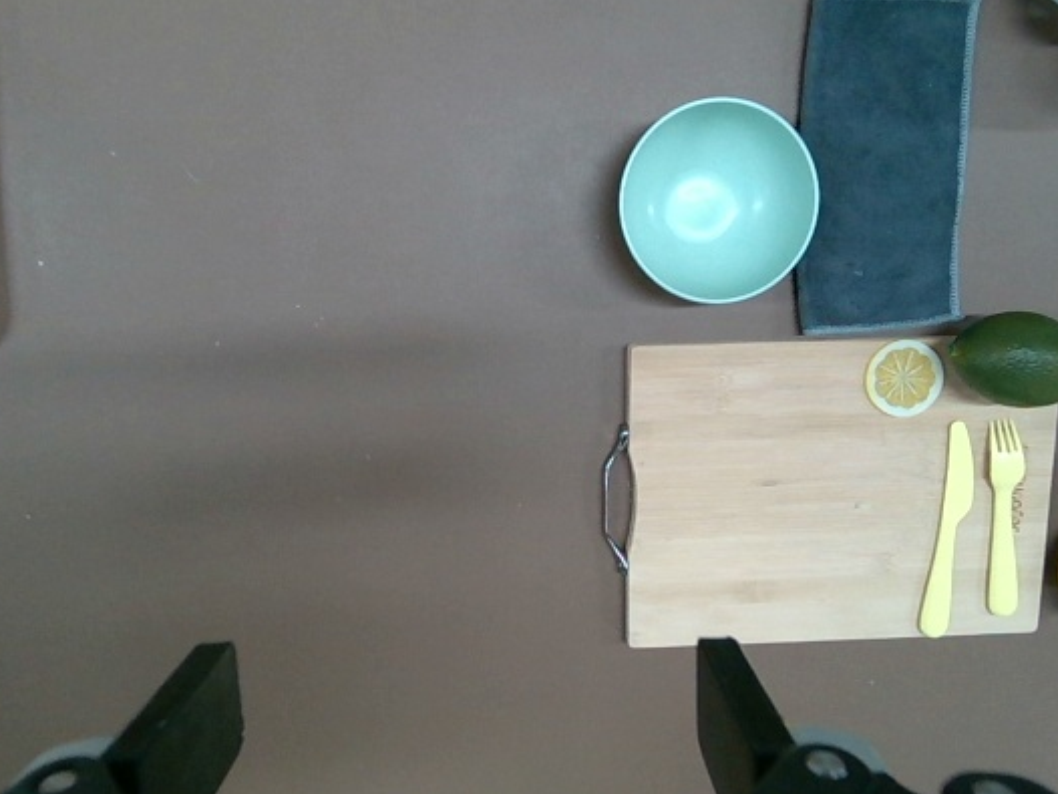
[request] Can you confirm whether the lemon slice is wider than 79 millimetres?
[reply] No
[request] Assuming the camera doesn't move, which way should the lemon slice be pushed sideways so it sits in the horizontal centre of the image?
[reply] left
